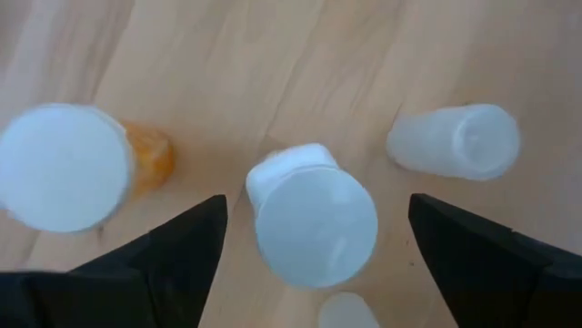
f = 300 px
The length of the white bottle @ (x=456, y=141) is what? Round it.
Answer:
~6 cm
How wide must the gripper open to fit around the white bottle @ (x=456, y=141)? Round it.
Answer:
~3 cm
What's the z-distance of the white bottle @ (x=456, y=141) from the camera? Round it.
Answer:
~12 cm
